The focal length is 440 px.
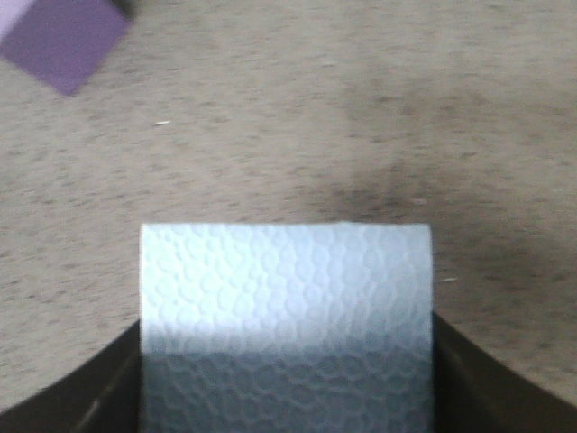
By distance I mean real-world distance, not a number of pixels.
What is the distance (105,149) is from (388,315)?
0.222 m

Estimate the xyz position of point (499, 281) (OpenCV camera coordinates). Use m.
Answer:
(0.104, 0.037, 0.218)

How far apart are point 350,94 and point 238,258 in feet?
0.587

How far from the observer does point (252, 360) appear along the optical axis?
84 millimetres

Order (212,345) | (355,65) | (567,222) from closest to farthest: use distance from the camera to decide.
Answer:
(212,345), (567,222), (355,65)

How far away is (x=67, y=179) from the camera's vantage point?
262 millimetres

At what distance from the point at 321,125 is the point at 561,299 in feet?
0.477

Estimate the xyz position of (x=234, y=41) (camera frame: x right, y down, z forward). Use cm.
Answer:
(-2.9, -9.5, 25.9)

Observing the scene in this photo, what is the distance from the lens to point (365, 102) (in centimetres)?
24.2

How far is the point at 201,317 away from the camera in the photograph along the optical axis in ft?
0.277

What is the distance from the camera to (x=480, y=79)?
0.768ft

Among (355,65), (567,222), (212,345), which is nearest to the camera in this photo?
(212,345)

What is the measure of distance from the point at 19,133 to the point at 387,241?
0.862 ft

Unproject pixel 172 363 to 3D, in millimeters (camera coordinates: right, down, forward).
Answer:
(-21, 29, 84)

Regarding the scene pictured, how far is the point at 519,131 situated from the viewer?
0.746ft

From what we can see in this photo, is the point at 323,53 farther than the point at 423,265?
Yes

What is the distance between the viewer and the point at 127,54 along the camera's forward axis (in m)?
0.267

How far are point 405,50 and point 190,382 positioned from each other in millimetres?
214

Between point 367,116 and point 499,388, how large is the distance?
0.186m

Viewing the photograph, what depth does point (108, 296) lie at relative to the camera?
0.247 m

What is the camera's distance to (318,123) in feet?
0.800

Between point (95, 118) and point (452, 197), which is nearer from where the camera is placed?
point (452, 197)

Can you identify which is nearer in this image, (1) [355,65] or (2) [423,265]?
(2) [423,265]
